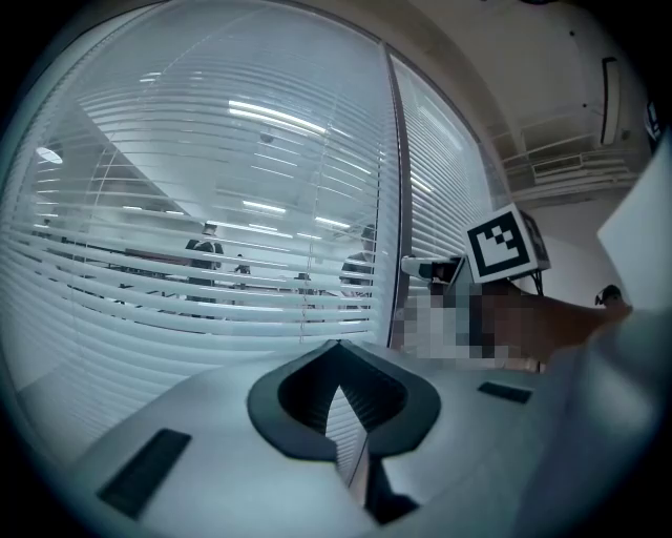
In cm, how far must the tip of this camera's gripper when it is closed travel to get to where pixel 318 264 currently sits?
14.4

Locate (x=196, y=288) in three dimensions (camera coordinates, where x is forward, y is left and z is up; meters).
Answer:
(0.160, 0.176, -0.026)

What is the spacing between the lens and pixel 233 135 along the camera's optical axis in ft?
0.557

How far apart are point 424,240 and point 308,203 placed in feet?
0.947

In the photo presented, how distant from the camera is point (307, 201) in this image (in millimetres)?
228

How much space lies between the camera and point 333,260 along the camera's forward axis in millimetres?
248

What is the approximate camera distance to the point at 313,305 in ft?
0.763

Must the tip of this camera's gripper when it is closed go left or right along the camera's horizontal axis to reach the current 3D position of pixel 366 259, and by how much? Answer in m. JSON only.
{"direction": "right", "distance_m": 0.045}

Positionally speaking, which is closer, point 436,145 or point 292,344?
point 292,344

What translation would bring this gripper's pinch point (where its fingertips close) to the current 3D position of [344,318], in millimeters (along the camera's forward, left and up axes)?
(146, -5, -31)

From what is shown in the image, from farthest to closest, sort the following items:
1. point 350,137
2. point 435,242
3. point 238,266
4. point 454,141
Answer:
point 454,141
point 435,242
point 350,137
point 238,266

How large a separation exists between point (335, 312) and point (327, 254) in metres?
0.093

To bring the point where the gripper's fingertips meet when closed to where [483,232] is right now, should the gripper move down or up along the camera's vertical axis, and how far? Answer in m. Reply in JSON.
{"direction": "up", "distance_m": 0.089}

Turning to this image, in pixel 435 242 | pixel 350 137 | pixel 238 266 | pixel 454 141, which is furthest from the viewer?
pixel 454 141

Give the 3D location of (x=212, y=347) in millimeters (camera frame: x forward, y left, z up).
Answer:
(165, 164, -105)

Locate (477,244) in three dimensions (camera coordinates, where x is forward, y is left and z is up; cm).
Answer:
(13.0, -14.3, 2.4)

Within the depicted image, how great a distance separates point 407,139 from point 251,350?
559 mm

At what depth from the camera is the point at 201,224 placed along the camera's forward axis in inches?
6.40

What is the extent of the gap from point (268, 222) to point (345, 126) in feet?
0.841

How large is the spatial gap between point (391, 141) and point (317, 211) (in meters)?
0.277

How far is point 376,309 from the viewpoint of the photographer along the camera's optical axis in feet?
0.935

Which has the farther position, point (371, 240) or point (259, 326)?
point (371, 240)

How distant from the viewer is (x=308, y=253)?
230 millimetres

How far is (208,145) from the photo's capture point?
0.155 meters

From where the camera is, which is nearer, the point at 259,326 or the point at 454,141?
the point at 259,326

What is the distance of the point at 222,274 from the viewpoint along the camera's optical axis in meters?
0.176

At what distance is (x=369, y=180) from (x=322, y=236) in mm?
153
